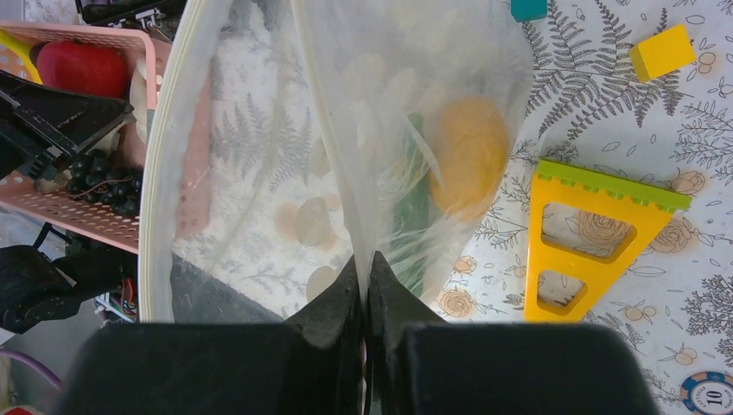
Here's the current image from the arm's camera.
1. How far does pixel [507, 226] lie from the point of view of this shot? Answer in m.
0.317 m.
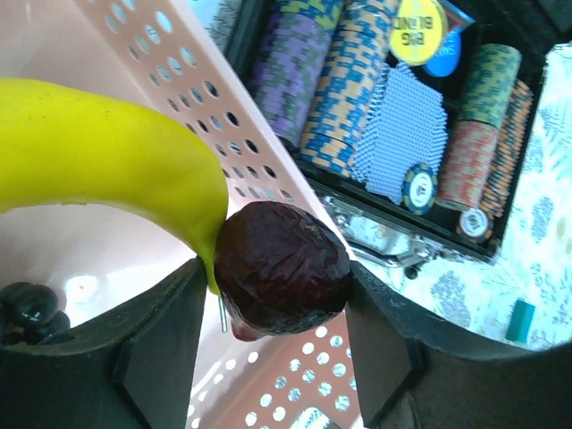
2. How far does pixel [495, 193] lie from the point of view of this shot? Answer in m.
0.340 m.
